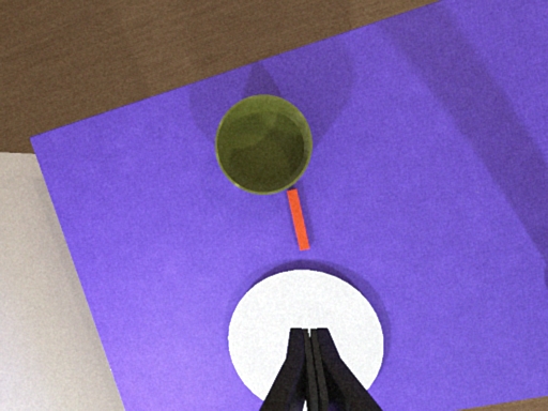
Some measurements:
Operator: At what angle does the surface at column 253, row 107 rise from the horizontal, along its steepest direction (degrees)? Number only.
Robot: 82
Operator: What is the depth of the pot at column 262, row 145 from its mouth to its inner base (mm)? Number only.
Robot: 58
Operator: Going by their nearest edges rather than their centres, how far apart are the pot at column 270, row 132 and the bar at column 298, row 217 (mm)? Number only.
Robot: 12
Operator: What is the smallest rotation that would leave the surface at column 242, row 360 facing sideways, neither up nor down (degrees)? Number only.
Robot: 82
